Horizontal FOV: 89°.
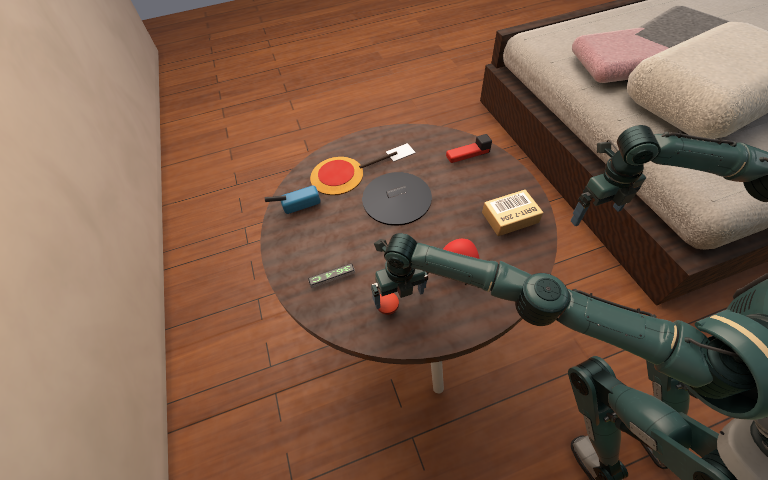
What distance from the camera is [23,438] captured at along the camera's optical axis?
963mm

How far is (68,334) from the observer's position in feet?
4.042

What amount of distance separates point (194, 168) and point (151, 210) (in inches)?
18.46

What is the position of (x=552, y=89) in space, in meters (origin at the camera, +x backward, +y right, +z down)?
(-2.101, 0.897, -0.802)

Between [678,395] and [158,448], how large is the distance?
6.112 feet

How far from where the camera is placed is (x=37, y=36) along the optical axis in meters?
1.609

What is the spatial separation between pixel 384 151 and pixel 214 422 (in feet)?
4.251

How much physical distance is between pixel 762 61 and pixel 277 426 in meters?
2.510

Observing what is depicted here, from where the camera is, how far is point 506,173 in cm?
130.3

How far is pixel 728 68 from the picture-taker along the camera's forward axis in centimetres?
163.1

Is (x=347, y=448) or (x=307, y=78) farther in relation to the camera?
(x=307, y=78)

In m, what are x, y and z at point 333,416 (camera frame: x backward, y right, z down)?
(-1.611, -0.206, 0.721)

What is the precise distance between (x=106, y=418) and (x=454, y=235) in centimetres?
126.2

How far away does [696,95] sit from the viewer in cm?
159.7

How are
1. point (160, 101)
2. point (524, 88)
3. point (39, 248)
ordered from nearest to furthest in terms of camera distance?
point (39, 248)
point (524, 88)
point (160, 101)

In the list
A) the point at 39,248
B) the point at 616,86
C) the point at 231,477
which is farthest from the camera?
the point at 616,86

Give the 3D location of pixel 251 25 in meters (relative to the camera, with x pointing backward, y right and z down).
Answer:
(-3.638, -1.222, -1.978)

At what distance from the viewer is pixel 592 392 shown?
1.192 m

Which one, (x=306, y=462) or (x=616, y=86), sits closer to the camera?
(x=306, y=462)

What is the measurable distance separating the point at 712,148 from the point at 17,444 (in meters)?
1.661

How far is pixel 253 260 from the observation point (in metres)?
2.090

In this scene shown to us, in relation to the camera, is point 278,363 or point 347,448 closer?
point 347,448

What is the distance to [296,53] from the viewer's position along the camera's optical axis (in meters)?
3.298
